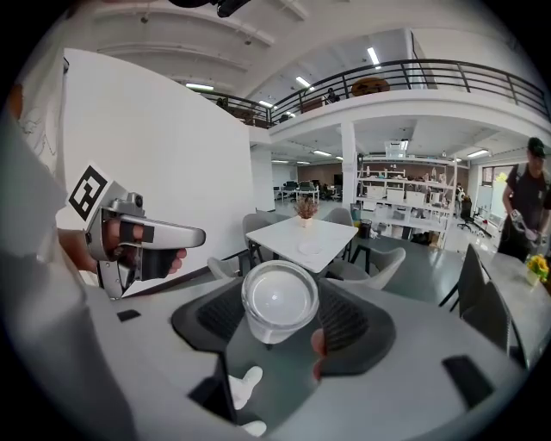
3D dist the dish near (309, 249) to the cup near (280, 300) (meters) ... 0.72
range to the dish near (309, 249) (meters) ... 0.78
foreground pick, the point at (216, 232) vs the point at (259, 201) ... point at (216, 232)
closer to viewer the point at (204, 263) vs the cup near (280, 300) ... cup near (280, 300)
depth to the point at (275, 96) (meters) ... 3.24
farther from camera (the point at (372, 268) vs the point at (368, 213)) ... point at (368, 213)
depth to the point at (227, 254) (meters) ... 1.82
